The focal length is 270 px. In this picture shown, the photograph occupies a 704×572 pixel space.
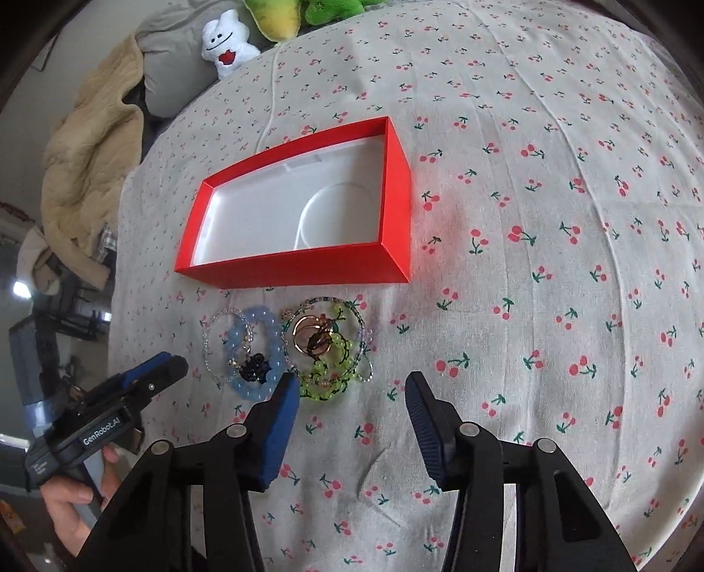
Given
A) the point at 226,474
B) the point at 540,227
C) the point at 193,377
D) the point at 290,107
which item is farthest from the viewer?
the point at 290,107

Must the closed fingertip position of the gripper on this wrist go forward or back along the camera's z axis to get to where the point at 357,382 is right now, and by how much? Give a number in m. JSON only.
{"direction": "forward", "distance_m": 0.041}

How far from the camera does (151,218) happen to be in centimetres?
39.3

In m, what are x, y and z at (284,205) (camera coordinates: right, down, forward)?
(-0.051, -0.076, 0.185)

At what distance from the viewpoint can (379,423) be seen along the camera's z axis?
6.11 inches

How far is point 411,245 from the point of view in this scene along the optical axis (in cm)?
17.9

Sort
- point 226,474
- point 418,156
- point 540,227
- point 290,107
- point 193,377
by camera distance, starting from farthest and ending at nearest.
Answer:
point 290,107
point 193,377
point 418,156
point 540,227
point 226,474

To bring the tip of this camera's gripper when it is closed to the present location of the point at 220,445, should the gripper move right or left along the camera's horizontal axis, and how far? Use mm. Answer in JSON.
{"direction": "left", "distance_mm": 41}

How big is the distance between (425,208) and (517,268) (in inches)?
3.00

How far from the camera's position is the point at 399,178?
0.15 m

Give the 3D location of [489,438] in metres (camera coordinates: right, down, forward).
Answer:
(0.042, 0.040, 0.069)

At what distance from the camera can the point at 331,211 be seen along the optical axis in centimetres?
16.7

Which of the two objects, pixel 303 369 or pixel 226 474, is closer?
pixel 226 474

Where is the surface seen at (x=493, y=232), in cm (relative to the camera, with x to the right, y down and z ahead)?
(8.9, -4.9, 15.2)

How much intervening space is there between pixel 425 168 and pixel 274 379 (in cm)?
20.0

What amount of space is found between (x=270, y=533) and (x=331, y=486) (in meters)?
0.08

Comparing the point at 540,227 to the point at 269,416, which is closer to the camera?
the point at 269,416

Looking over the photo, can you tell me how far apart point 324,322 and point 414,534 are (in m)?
0.15

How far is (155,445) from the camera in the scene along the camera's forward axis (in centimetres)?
6.1

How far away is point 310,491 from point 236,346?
135 mm

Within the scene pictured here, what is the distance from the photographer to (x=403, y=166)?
0.538ft

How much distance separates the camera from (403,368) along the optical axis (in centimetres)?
16.0

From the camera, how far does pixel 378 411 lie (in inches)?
6.24

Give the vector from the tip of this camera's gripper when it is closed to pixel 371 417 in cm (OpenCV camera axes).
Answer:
(1.0, 3.2, 3.0)

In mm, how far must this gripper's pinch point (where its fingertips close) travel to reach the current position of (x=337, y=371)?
50

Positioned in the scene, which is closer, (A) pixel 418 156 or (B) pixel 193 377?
(A) pixel 418 156

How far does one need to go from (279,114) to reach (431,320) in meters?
0.32
